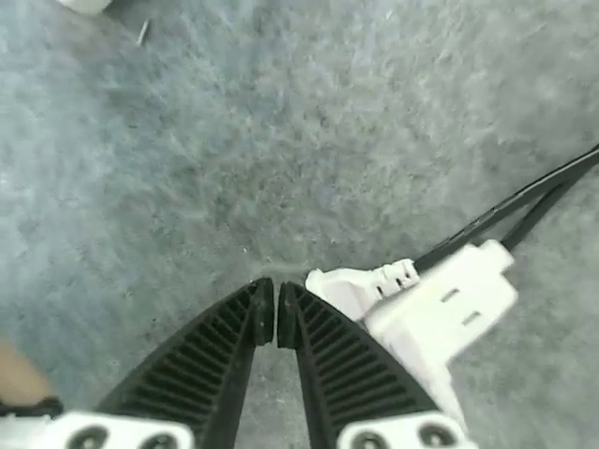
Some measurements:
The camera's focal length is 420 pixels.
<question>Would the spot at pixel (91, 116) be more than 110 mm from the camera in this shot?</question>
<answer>yep</answer>
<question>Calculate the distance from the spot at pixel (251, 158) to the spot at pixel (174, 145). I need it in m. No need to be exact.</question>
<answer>roughly 0.03 m</answer>
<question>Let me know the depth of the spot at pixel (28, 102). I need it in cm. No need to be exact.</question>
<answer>roughly 15 cm</answer>
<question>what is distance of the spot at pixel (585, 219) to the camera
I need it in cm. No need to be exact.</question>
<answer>roughly 16 cm</answer>
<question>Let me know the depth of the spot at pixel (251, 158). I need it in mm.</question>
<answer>roughly 157 mm</answer>
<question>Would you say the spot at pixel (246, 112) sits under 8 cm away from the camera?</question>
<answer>nope</answer>
